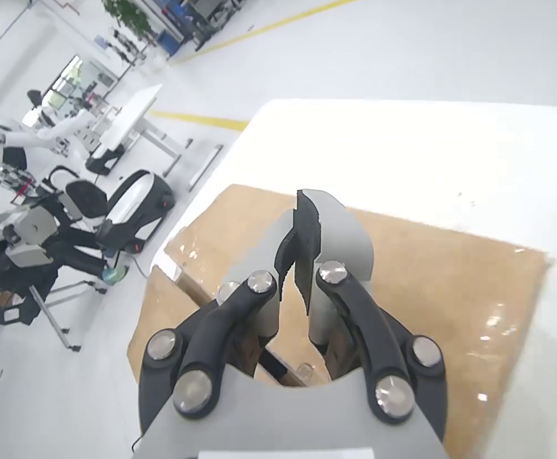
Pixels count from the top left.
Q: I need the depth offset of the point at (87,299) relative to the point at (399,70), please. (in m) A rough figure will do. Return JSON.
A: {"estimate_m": 1.1}
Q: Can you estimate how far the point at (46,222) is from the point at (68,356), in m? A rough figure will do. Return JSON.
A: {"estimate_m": 2.4}
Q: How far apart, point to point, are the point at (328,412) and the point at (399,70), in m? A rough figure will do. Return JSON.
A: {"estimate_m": 1.7}
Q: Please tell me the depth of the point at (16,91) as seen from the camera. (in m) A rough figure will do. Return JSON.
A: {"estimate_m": 4.4}
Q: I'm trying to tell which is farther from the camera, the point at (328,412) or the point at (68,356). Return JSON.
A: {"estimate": "point at (68,356)"}
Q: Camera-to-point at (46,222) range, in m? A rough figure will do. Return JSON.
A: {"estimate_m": 0.3}
